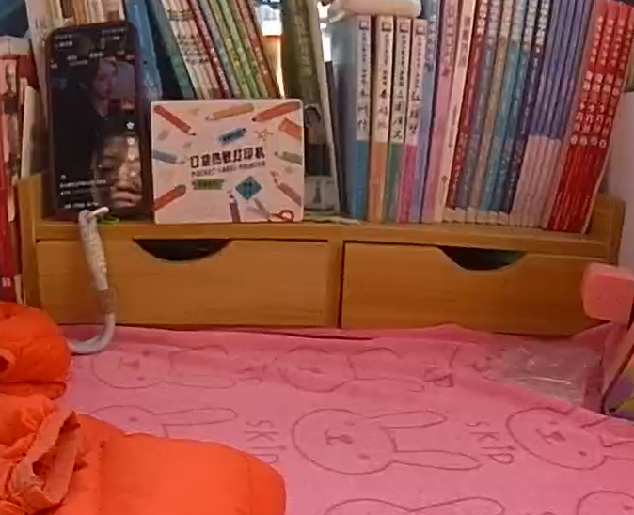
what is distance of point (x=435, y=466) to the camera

I'd estimate 38 centimeters.

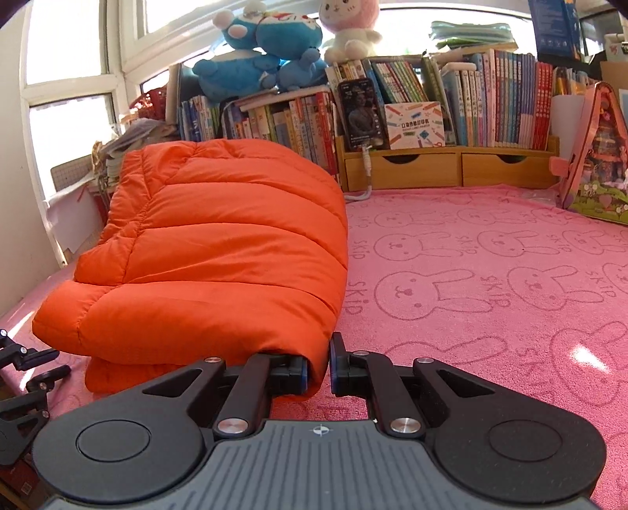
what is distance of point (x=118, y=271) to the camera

I'd estimate 17 centimeters.

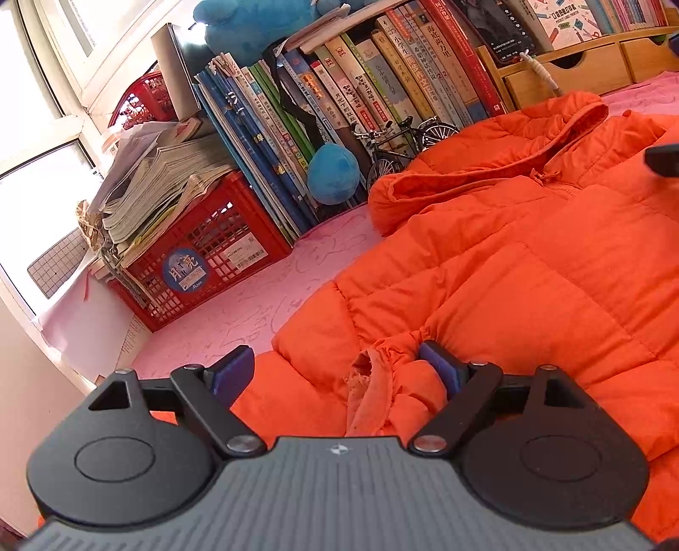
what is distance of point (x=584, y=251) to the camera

I'd estimate 11 centimeters.

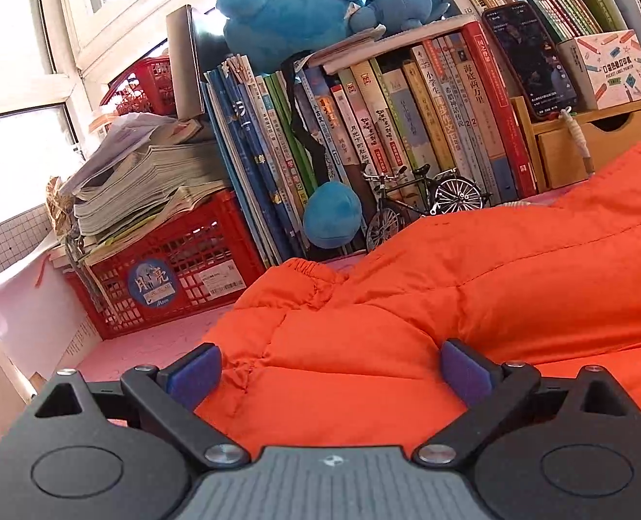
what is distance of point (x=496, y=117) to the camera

I'd estimate 38 centimeters.

